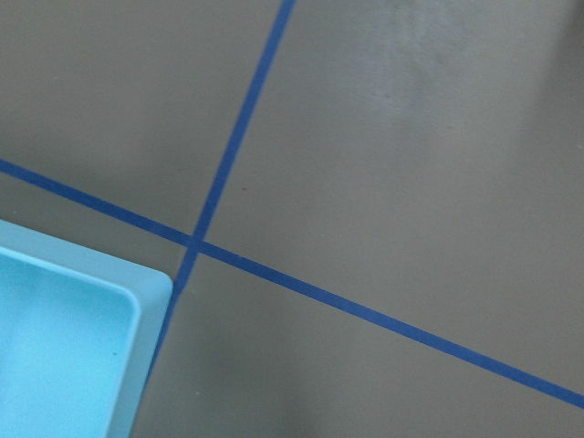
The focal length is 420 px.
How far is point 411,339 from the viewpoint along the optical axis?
0.351 m

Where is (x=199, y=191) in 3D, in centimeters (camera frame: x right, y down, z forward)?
(-7.8, -2.2, 35.5)

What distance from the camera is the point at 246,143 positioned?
353 mm

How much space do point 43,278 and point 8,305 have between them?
0.038m

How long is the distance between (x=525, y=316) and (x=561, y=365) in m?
0.051

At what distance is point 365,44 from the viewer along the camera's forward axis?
0.348 meters

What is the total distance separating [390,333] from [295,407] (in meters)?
0.101

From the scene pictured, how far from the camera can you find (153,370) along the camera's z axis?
14.09 inches

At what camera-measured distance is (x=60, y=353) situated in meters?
0.354

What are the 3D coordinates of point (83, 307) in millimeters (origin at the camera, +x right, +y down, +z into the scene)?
(-175, 75, 353)

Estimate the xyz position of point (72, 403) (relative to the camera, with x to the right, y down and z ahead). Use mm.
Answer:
(-185, 157, 354)

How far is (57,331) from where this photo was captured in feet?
1.162

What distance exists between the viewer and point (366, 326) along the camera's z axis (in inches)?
13.84

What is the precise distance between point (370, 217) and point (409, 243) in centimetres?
3.8

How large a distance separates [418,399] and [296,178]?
0.692ft

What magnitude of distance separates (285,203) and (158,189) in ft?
0.355

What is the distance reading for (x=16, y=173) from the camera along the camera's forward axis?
36.1 centimetres

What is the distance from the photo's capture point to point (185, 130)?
356mm
